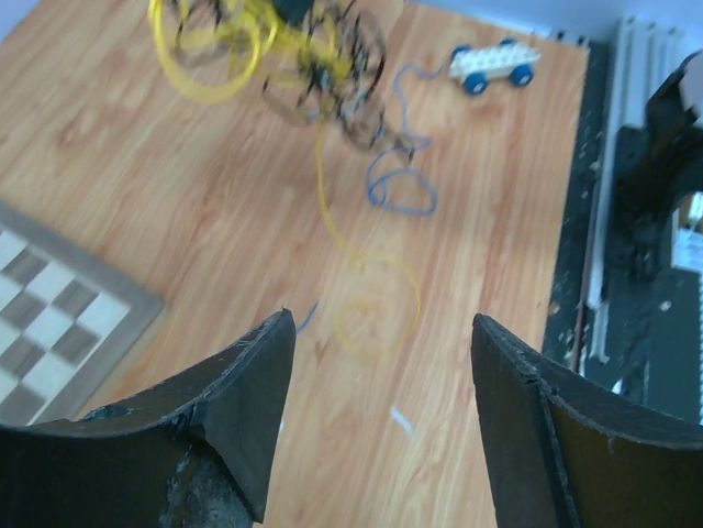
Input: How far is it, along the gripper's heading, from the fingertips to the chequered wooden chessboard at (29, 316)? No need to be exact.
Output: 14 cm in the pointing direction.
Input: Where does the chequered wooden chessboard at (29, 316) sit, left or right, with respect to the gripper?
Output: Looks like left.
